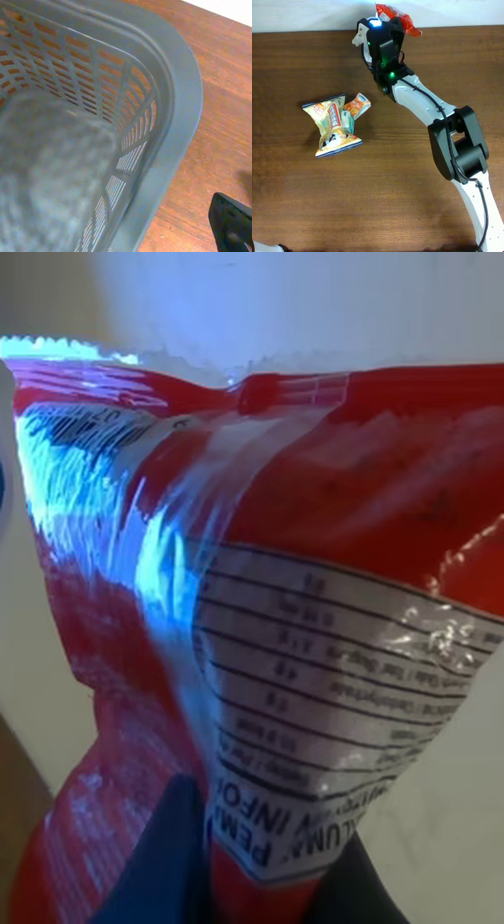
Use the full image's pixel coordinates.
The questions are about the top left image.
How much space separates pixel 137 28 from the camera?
16.0 centimetres

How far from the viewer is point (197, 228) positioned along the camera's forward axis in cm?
40.0

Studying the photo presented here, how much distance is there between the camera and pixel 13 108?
0.399m

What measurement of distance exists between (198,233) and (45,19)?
394mm

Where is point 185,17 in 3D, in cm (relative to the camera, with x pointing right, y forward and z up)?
(12.4, 49.5, 22.8)

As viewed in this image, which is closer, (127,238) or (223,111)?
(127,238)

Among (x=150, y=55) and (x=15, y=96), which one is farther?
(x=15, y=96)

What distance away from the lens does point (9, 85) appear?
1.223 feet

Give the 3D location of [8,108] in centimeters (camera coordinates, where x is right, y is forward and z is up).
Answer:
(-21.5, 39.5, 3.3)

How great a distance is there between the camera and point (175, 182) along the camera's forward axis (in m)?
0.416

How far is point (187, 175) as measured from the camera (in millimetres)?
420

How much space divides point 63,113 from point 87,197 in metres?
0.153

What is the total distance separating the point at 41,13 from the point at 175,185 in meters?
0.343

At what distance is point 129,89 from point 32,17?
11.2 cm

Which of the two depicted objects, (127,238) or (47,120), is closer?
(127,238)

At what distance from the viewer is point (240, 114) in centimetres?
45.0

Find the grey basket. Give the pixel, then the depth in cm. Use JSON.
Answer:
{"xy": [182, 105], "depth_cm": 14.7}

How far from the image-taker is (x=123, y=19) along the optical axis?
0.161 meters
